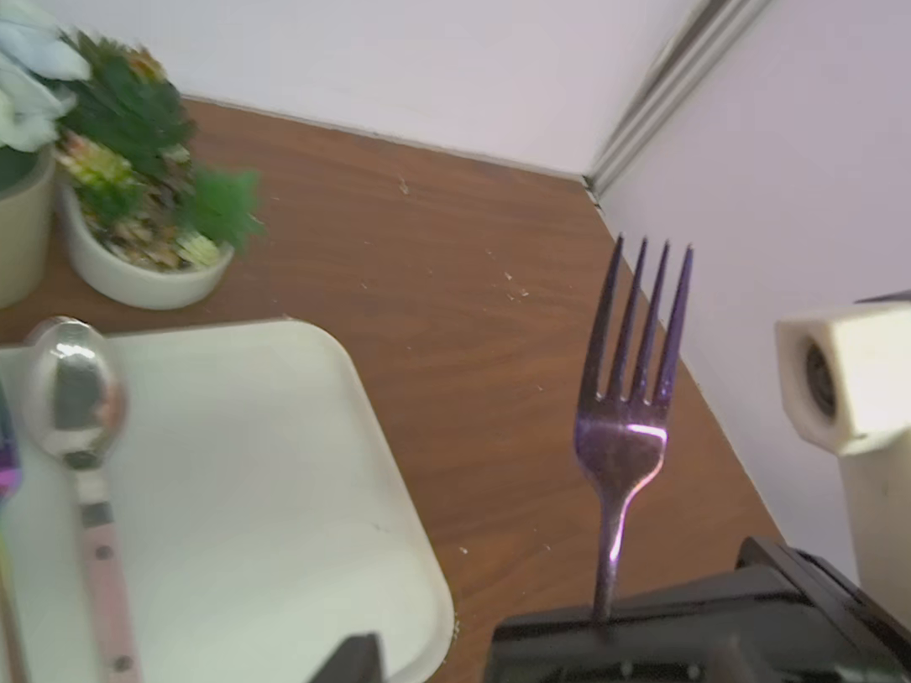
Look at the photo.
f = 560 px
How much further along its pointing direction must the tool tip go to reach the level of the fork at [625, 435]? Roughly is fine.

Approx. 2in

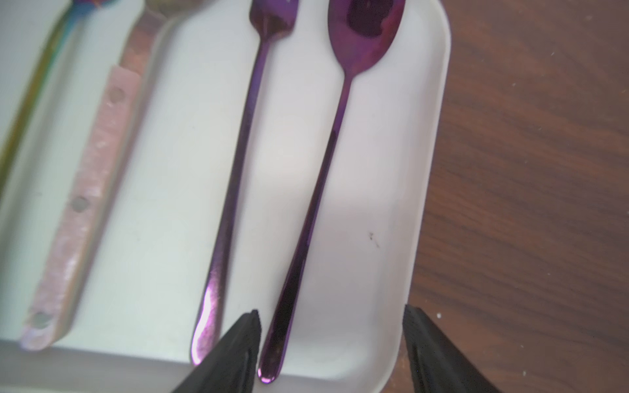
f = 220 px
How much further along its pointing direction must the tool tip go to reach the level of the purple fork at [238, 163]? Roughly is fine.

Approx. 2in

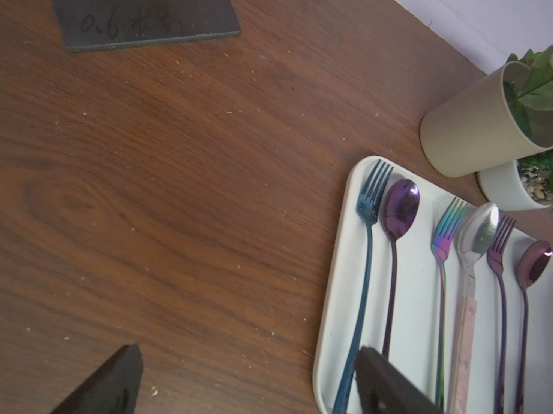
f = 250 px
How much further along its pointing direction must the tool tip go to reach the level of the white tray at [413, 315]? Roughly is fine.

Approx. 5in

